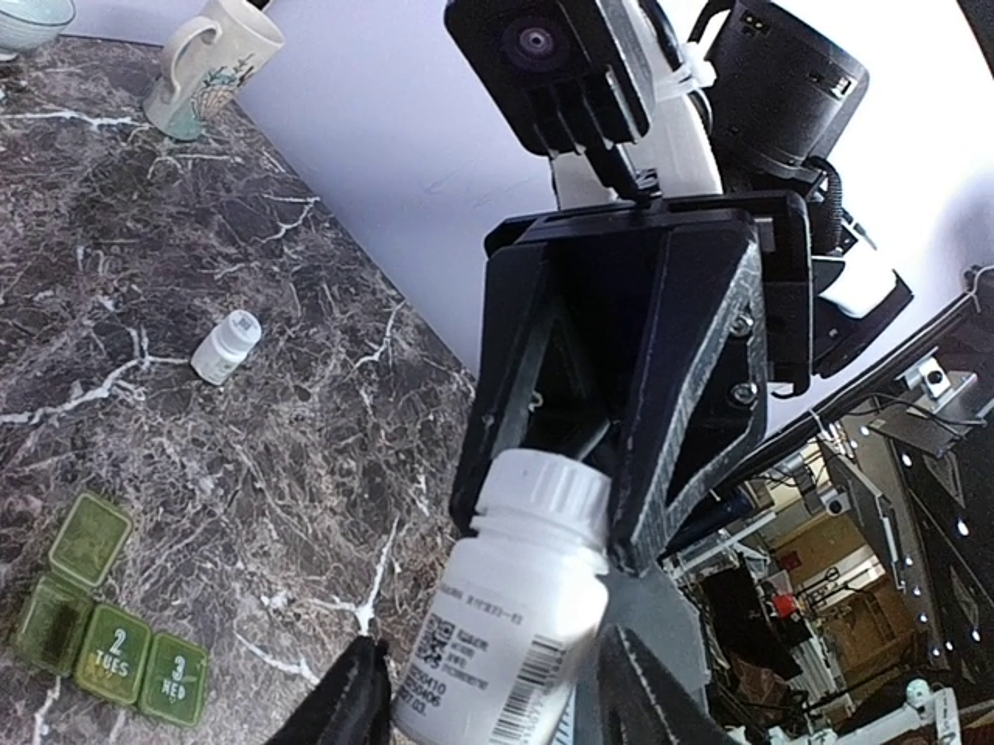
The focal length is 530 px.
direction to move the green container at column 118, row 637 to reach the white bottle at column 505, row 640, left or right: right
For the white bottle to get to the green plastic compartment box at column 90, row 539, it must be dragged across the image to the left.
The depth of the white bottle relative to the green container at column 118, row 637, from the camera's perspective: closer.
